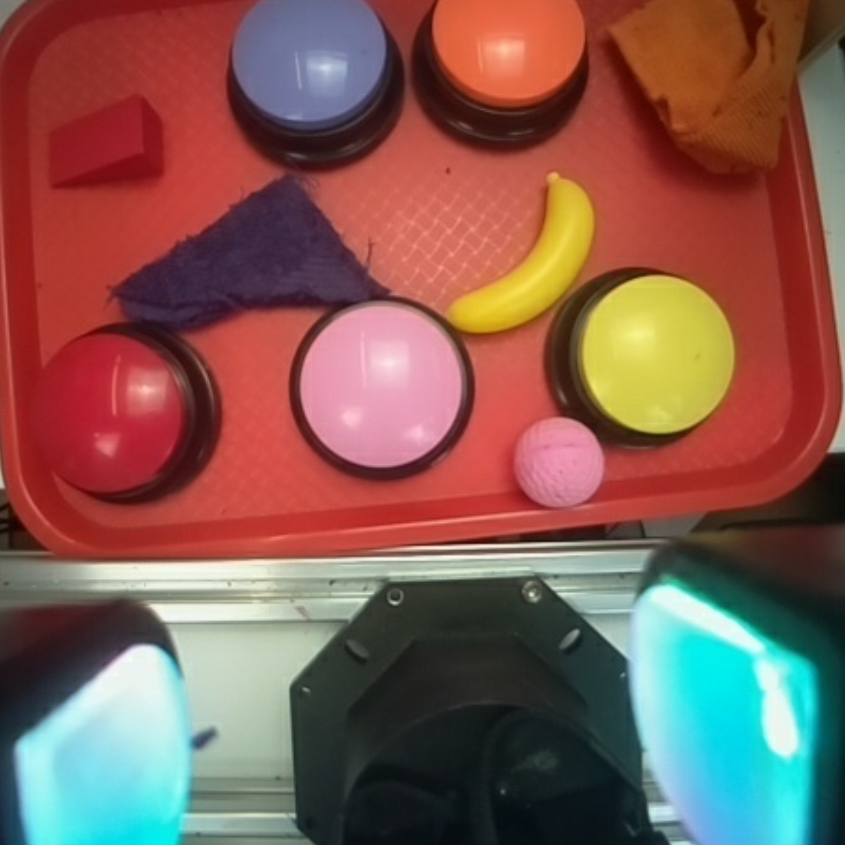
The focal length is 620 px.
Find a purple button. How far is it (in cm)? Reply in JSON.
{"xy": [307, 53], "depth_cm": 26.6}
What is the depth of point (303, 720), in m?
0.258
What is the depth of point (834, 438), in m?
0.322
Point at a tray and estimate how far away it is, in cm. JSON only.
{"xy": [443, 212], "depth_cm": 30.2}
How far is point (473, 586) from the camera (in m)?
0.263
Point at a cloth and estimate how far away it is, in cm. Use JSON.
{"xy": [711, 47], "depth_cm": 28.5}
